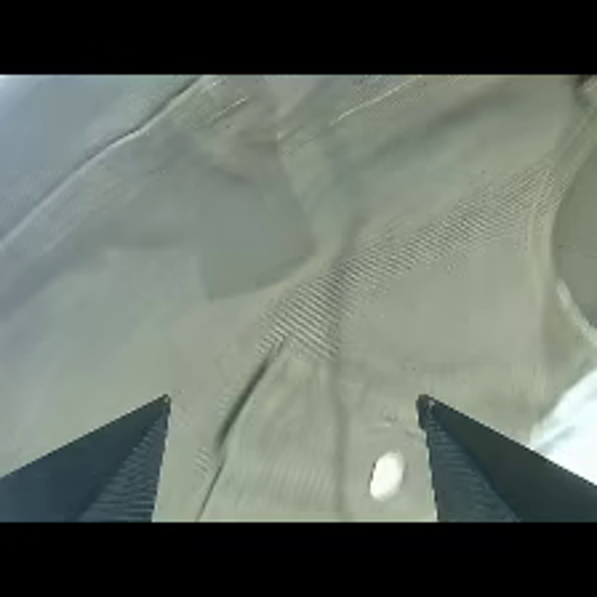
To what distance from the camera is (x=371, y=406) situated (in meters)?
0.29

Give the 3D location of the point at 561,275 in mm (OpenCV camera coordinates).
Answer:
(137, -16, 310)

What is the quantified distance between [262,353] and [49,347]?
0.09 meters

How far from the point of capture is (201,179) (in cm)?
24.9

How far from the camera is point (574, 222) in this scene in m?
0.30

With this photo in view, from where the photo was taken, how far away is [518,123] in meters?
0.28

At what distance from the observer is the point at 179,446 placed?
0.879ft

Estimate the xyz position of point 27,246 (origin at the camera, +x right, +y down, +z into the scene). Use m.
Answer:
(-0.092, -0.023, 0.235)

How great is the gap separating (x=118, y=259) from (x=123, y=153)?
4.0cm

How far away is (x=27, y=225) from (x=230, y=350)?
92mm

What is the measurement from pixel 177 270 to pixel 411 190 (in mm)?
106

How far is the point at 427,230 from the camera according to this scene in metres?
0.28

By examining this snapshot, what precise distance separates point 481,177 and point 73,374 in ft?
0.63

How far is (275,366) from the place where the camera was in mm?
274

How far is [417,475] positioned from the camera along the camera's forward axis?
309 millimetres

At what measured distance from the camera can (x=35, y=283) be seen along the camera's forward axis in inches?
9.38

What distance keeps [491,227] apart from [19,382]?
0.694 ft

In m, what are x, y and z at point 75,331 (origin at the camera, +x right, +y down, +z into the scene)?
(-0.078, 0.009, 0.246)
